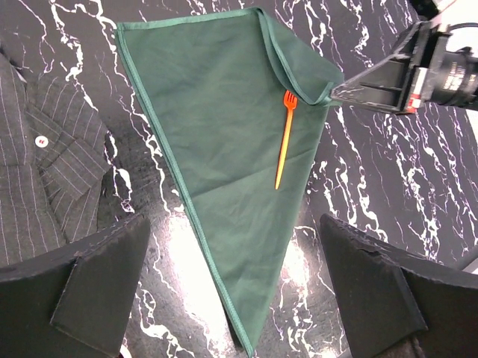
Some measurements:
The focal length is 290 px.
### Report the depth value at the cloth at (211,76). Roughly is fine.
roughly 42 centimeters

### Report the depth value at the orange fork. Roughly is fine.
roughly 46 centimeters

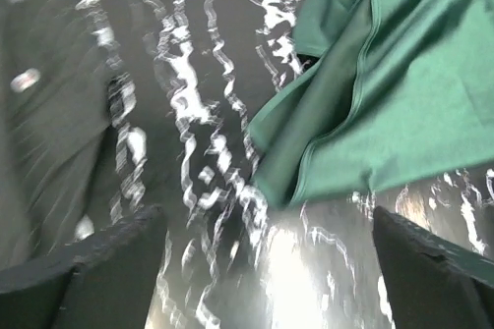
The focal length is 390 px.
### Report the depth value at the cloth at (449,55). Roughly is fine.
roughly 38 centimeters

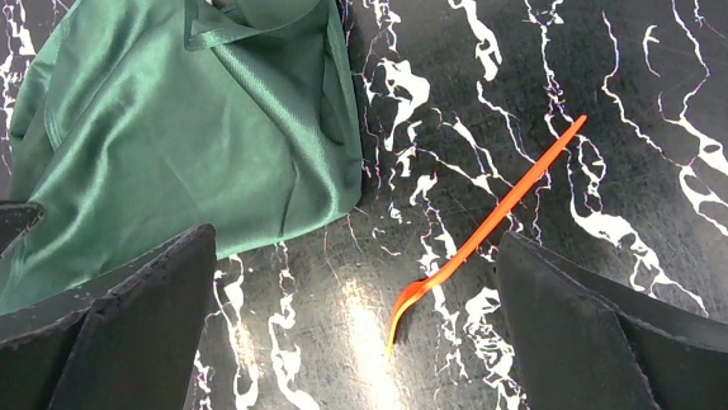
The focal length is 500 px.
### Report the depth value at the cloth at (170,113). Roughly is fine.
roughly 37 centimeters

